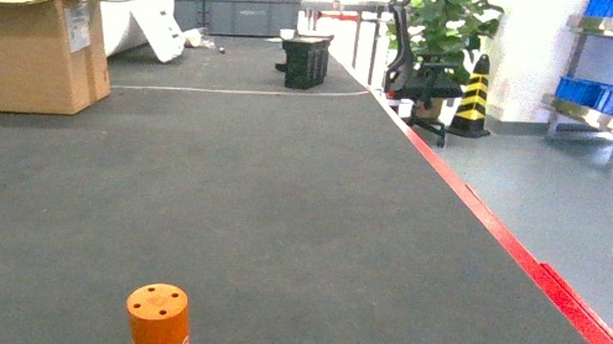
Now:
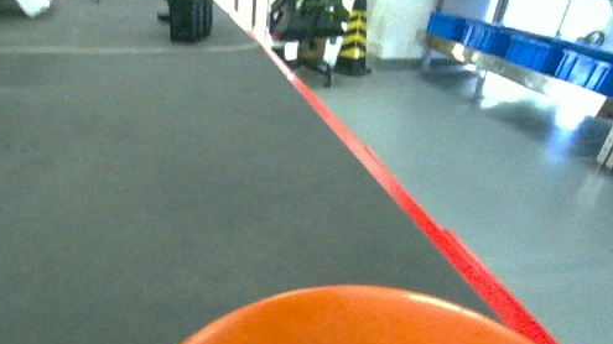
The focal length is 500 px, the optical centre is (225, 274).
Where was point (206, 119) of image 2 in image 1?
[308, 150]
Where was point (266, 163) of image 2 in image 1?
[362, 191]
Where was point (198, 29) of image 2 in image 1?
[312, 76]
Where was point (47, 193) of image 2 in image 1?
[156, 197]
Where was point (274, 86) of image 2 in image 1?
[379, 126]
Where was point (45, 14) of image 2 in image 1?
[175, 60]
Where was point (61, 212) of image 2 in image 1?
[166, 212]
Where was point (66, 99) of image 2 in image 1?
[183, 127]
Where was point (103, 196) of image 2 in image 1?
[205, 203]
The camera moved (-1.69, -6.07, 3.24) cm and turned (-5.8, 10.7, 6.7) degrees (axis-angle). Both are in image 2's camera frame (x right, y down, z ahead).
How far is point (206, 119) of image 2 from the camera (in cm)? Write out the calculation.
Same point in image 1: (308, 150)
Lens distortion: small
With the camera's turn undone = (308, 150) rotated by (5.8, -10.7, -6.7) degrees = (197, 93)
Parallax in y = 93 - 119 = -26 px
Pixels from centre = 93 - 274 = -181 px
Depth = (focal length * move down - pixels from centre * move ahead) / parallax = (500 * (-6.07) - (-181) * 3.24) / (-26) = (-3035 - (-586.44)) / (-26) = -2448.56 / (-26) = 94.2 cm
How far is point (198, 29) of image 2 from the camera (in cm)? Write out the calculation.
Same point in image 1: (312, 76)
Lens distortion: small
With the camera's turn undone = (312, 76) rotated by (5.8, -10.7, -6.7) degrees = (192, 14)
Parallax in y = 14 - 29 = -15 px
Pixels from centre = 14 - 274 = -260 px
Depth = (focal length * move down - pixels from centre * move ahead) / parallax = (500 * (-6.07) - (-260) * 3.24) / (-15) = (-3035 - (-842.4)) / (-15) = -2192.6 / (-15) = 146.2 cm
